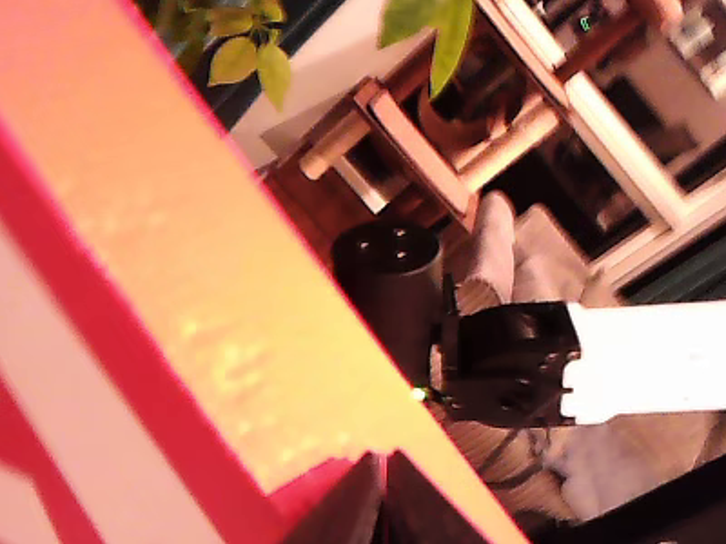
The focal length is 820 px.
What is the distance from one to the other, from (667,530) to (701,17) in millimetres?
2827

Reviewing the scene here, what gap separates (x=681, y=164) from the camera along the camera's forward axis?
3.222 m

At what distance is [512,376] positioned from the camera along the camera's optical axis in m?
0.454

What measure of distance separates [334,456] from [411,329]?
1.056 ft

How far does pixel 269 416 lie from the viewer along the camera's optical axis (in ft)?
0.406

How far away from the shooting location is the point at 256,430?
0.398 ft

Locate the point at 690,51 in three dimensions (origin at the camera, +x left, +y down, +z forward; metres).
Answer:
(-1.185, -0.798, 3.022)

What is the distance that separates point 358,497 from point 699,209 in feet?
11.291

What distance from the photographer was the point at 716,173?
3216 mm

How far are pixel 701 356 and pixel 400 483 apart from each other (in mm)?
371

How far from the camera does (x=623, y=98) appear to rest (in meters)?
3.135

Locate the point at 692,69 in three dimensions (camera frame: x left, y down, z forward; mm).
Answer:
(-1204, -740, 3049)

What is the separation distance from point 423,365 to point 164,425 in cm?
34.8

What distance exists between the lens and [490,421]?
1.580ft

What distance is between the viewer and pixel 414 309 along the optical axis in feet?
1.452

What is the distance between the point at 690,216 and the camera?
3.286m

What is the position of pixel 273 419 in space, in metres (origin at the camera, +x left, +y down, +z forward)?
(0.014, 0.023, 0.124)
